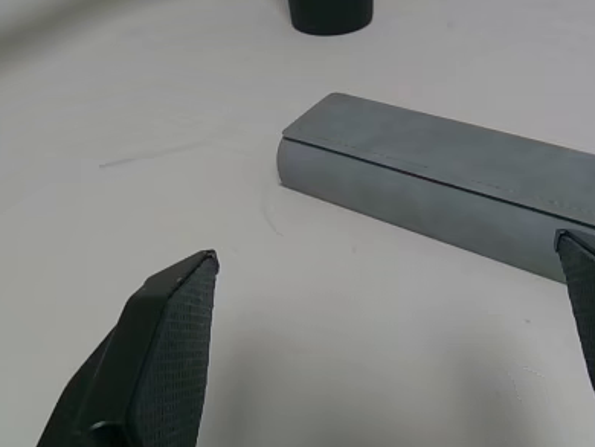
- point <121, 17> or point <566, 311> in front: Point <566, 311>
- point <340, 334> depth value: 8.9 inches
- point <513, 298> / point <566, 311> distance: 0.8 inches
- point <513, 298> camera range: 9.1 inches
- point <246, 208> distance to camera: 11.2 inches
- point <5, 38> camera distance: 17.9 inches
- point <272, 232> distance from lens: 10.7 inches
